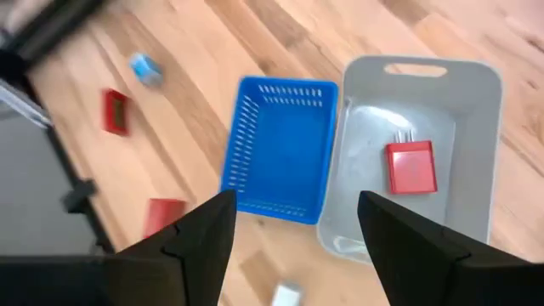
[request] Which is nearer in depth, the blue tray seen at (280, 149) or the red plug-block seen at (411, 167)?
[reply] The red plug-block.
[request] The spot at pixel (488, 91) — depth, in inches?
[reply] 9.9 inches.
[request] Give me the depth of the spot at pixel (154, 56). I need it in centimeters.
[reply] 43.0 centimeters.
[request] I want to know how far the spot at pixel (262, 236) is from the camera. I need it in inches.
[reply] 13.7 inches.
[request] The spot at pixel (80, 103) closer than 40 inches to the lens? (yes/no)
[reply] Yes.
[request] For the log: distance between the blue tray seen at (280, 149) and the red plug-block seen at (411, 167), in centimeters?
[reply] 15.4 centimeters.
